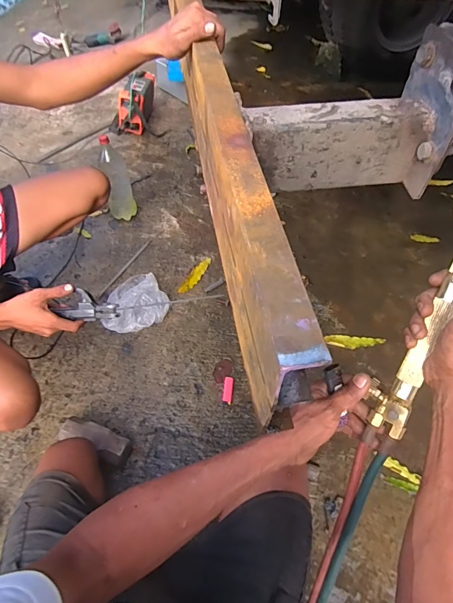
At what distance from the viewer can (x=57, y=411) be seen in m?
0.885

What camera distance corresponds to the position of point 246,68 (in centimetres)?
208.2

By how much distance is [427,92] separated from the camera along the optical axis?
1.466 ft

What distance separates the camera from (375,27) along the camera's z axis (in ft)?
5.905

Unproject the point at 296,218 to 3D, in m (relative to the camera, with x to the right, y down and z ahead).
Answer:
(0.272, -0.323, 1.407)

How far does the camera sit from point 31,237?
2.994 feet

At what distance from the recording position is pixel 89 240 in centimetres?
127.0

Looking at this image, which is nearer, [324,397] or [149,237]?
[324,397]

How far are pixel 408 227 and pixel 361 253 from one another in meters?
0.265

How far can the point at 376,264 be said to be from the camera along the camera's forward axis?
50.68 inches

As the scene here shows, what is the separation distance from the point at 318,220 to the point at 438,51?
39.58 inches

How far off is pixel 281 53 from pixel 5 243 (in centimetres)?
218.7

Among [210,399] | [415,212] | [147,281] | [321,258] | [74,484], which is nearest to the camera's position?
[74,484]

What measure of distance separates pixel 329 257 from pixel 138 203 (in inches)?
29.02

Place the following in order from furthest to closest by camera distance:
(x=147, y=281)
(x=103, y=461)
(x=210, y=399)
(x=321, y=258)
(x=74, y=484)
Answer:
(x=321, y=258) > (x=147, y=281) > (x=210, y=399) > (x=103, y=461) > (x=74, y=484)

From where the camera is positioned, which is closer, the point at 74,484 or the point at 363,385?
the point at 363,385

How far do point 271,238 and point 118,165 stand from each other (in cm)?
102.7

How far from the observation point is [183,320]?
109.0 centimetres

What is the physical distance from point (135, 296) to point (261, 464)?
0.714 metres

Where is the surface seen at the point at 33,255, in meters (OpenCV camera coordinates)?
(-0.642, -0.154, 1.210)

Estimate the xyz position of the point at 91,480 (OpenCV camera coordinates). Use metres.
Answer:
(-0.247, 0.326, 0.662)

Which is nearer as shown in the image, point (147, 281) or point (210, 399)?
point (210, 399)

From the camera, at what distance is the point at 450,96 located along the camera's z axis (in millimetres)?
409
